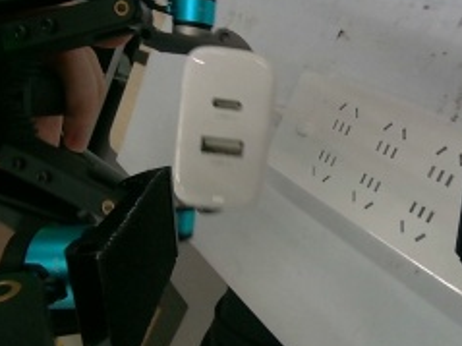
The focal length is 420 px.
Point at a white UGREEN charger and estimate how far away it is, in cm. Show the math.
Pixel: (227, 97)
Endpoints: (216, 207), (232, 50)
Size in the image = √((232 − 216)² + (207 − 50)²) = 158 px
Real size ≈ 5.6 cm
Depth = focal length × real size ÷ size in the image = 420 × 5.6 ÷ 158 = 14.9 cm
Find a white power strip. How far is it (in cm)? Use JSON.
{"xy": [375, 155], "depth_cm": 28.8}
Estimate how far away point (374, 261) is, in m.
0.309
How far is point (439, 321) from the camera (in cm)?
27.2
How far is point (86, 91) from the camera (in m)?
0.193
